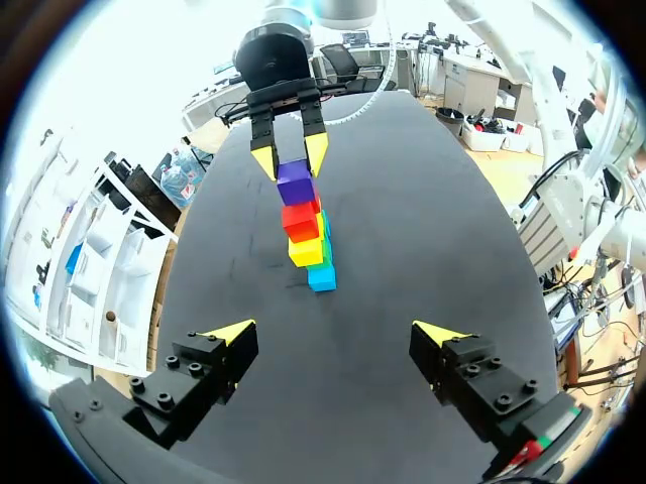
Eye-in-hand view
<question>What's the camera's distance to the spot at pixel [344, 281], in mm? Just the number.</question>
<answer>287</answer>
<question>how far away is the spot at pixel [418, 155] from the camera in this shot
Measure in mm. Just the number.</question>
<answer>393</answer>
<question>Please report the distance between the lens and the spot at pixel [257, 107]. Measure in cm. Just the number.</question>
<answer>18.3</answer>
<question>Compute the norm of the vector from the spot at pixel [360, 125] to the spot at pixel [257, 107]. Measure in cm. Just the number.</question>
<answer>38.4</answer>
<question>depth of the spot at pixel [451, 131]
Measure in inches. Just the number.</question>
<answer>57.0</answer>
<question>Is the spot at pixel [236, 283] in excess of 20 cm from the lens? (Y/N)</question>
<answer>Y</answer>
